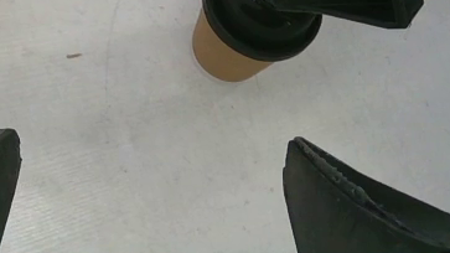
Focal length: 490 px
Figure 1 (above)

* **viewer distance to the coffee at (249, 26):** 32.5 cm
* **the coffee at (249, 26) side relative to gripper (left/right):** right
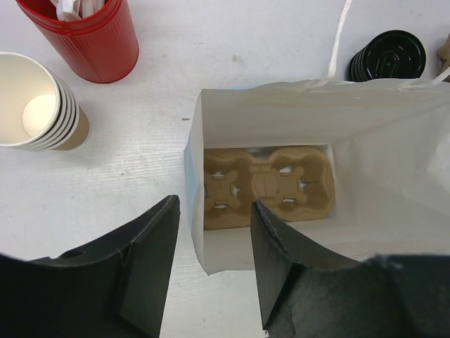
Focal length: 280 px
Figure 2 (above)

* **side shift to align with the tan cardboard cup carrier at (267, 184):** 6.5 cm to the right
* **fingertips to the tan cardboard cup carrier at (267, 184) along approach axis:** 15.7 cm
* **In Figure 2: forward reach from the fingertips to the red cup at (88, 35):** 20.3 cm
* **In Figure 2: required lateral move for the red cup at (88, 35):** left
